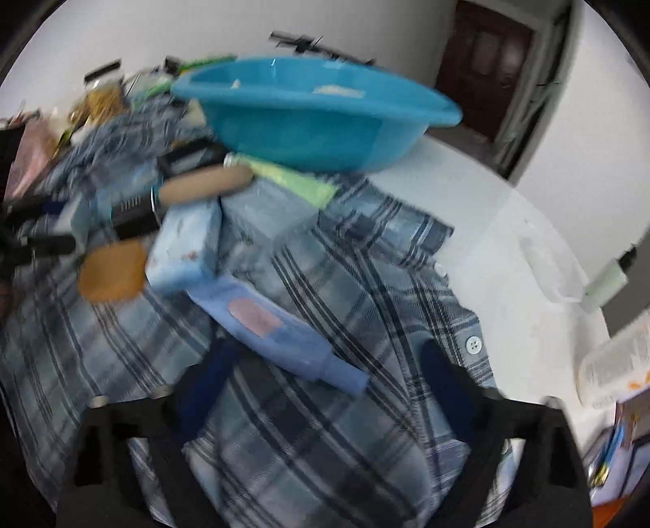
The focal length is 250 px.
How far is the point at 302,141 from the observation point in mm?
186

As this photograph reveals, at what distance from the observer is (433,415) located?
118 millimetres

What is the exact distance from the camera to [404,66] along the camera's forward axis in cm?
176.5

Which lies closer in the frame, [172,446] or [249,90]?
[172,446]

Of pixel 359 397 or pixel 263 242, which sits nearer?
pixel 359 397

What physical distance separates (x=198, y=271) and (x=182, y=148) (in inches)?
7.77

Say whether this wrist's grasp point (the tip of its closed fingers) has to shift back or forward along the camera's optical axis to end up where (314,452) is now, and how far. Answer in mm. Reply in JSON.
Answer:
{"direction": "back", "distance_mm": 26}

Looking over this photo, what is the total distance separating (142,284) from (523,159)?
1.747m

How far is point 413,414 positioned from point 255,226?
151mm

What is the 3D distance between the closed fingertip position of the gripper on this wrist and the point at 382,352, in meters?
0.033

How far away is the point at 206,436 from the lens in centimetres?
9.5

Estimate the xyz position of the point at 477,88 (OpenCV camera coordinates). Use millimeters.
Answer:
(2185, -2618, 2309)

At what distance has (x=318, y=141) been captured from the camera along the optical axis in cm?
18.6

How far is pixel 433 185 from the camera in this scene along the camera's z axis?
26.5 centimetres

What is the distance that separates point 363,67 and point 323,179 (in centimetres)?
29.3

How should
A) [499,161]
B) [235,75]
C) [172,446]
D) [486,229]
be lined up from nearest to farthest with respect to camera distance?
[172,446] → [486,229] → [235,75] → [499,161]

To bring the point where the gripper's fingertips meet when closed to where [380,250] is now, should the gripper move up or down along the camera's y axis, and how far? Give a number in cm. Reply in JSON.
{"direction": "up", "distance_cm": 5.3}

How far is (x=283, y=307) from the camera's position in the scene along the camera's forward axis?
151 millimetres

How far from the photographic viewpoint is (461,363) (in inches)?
5.46

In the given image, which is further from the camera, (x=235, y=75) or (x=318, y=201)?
(x=235, y=75)

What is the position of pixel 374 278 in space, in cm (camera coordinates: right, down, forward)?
(3.5, 0.4, 16.8)

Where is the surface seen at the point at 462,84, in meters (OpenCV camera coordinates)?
(1.999, -2.713, 2.412)

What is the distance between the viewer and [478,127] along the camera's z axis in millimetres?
2718

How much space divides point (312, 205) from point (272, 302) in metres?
0.077

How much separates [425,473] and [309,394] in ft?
0.261

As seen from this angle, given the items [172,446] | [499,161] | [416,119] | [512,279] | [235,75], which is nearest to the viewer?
[172,446]

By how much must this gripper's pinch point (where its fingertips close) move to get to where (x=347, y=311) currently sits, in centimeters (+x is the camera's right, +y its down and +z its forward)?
(1.3, -1.3, 2.2)
